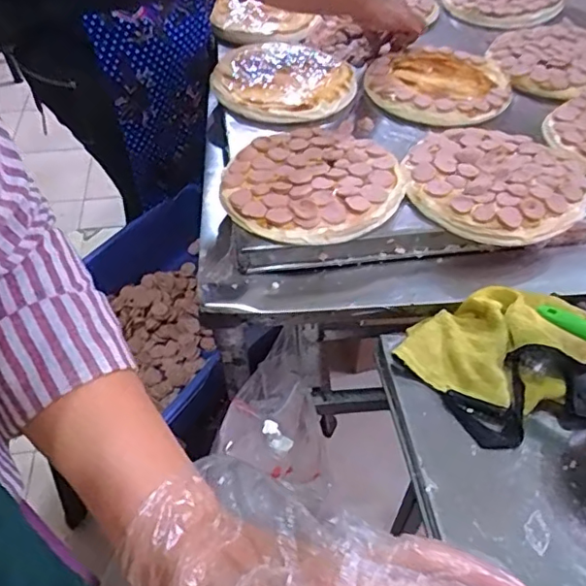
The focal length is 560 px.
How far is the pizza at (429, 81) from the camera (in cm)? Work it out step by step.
Edges: (363, 88), (512, 88)
Physical size ≈ 20.6 cm
Apparent size = 512 - 363 = 149 px
Depth = focal length * physical size / apparent size = 560 * 20.6 / 149 = 77.4 cm
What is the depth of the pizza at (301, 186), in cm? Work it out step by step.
Edges: (219, 186), (405, 185)
Physical size ≈ 20.4 cm
Apparent size = sqrt((405 - 219)^2 + (186 - 185)^2) = 186 px
Depth = focal length * physical size / apparent size = 560 * 20.4 / 186 = 61.4 cm
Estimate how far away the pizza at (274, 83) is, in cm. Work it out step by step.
Edges: (209, 83), (357, 83)
Physical size ≈ 20.2 cm
Apparent size = 357 - 209 = 148 px
Depth = focal length * physical size / apparent size = 560 * 20.2 / 148 = 76.4 cm
